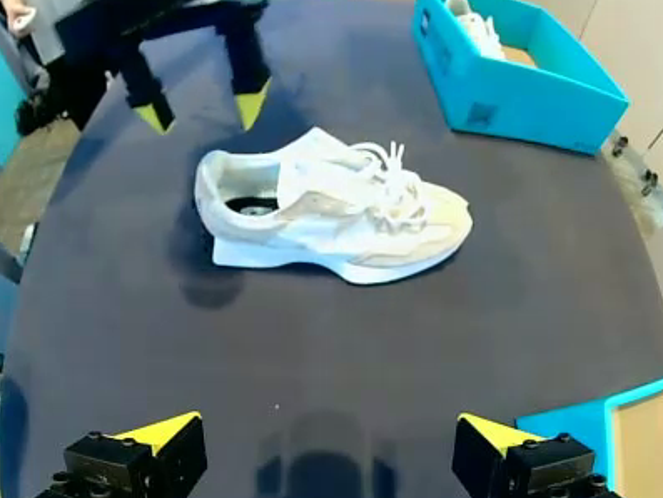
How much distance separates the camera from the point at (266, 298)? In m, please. The camera is 0.361 m from the point at (266, 298).
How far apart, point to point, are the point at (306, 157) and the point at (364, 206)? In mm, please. Estimated: 73 mm.
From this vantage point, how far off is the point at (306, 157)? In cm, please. Estimated at 32.3 cm.
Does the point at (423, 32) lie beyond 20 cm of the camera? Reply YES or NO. YES.
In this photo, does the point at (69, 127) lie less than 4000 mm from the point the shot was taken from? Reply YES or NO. YES.
